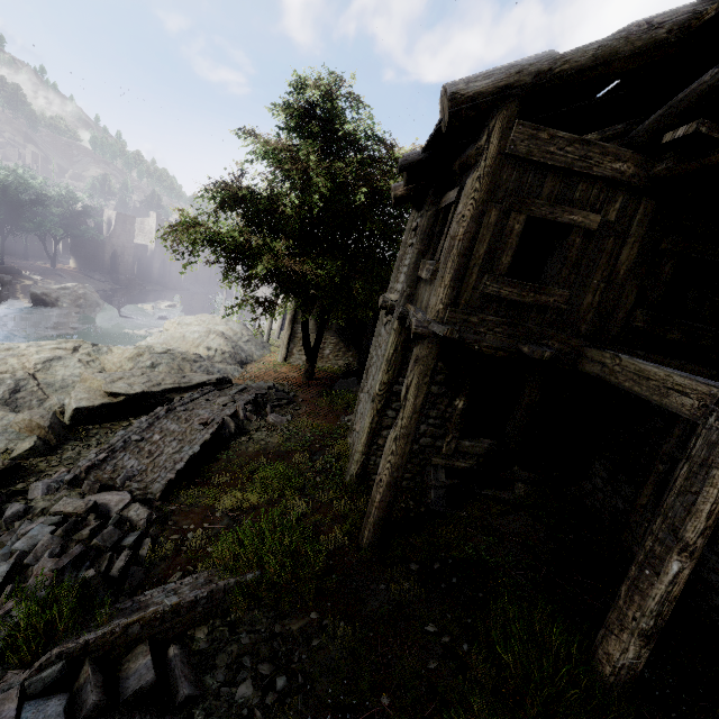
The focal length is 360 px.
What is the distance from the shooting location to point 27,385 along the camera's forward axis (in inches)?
494

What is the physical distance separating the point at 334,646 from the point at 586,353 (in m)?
5.46

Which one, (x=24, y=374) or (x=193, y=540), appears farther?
(x=24, y=374)

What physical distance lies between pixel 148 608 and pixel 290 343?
19.9 meters

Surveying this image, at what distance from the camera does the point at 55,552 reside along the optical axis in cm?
553

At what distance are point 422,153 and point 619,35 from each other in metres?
2.98

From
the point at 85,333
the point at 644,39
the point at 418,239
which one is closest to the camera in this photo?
the point at 644,39

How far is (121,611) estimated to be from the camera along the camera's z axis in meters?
4.88

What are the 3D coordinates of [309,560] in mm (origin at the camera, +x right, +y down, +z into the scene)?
(-806, 3234, 5797)

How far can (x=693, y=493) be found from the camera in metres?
3.58

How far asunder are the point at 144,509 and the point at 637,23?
10977mm

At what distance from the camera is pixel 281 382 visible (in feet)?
62.3

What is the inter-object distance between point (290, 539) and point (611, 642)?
443cm

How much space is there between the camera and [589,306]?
5621mm

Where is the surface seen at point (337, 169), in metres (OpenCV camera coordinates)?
(-0.81, -7.00, 13.22)

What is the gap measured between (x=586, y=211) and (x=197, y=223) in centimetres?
1201

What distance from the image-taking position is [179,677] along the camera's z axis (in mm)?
4109

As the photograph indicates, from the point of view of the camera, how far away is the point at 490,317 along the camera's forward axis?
5.61 meters

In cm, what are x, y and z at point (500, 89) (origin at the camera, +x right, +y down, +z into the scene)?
(187, -359, 478)

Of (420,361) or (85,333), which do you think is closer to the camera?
(420,361)

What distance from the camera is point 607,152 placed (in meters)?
5.03

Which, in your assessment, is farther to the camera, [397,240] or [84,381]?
[397,240]

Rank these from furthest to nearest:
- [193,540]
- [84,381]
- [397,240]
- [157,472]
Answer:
[397,240]
[84,381]
[157,472]
[193,540]
